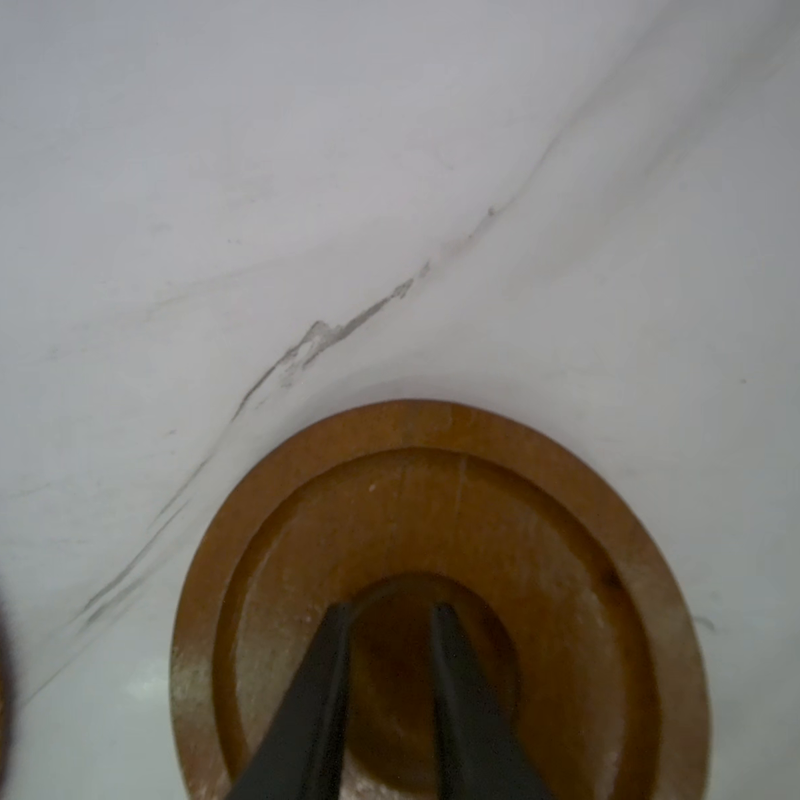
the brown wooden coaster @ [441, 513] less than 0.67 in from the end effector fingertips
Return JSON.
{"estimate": false}
